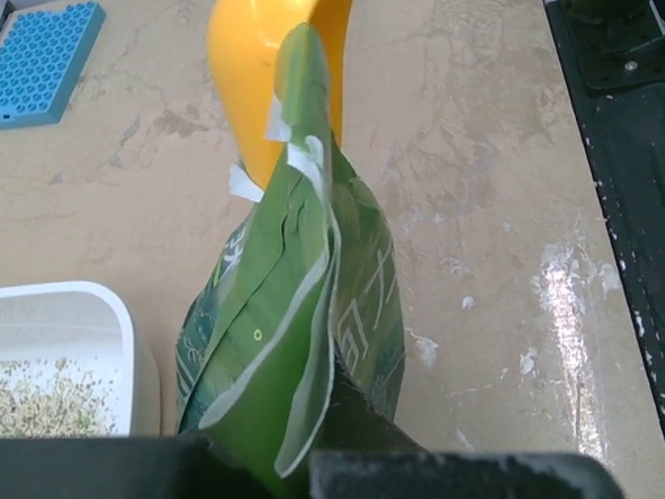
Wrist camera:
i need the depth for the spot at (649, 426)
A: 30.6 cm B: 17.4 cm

A

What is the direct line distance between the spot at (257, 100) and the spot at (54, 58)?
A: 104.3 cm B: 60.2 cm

B

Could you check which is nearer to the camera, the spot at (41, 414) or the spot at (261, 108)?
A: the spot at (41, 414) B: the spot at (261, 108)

B

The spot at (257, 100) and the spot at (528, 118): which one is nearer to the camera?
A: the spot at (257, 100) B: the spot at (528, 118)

A

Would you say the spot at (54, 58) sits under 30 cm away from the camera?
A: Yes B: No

B

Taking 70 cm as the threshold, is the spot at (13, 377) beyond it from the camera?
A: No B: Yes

A

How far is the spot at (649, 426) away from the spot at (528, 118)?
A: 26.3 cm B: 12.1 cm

A

